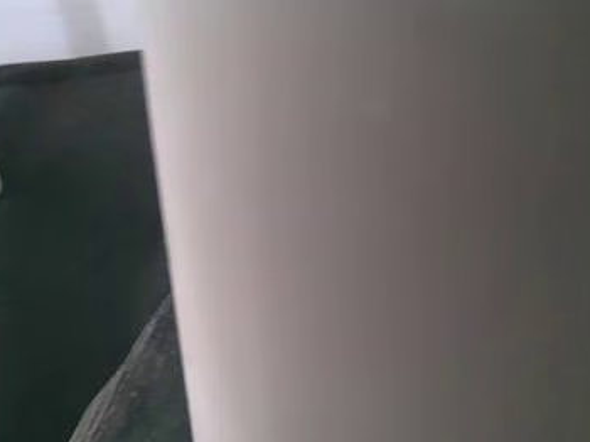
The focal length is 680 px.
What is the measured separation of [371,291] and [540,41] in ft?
0.07

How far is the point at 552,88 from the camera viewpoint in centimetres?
4.3

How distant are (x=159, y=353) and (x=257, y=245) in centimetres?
2.3

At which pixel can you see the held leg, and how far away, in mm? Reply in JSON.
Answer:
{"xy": [469, 186], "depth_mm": 46}

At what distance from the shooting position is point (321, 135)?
0.05 meters

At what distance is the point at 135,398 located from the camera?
6.7cm

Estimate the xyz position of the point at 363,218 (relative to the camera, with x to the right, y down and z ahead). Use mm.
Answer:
(5, 0, 49)

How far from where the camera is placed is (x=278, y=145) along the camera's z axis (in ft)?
0.16

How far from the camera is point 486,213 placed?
0.05 metres

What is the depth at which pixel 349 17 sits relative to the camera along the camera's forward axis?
0.04 metres

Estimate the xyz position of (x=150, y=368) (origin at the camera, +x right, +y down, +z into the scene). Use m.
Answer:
(-0.014, 0.015, 0.069)

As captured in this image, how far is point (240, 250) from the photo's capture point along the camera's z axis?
0.06 m

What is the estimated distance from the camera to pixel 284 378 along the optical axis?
5.7 cm
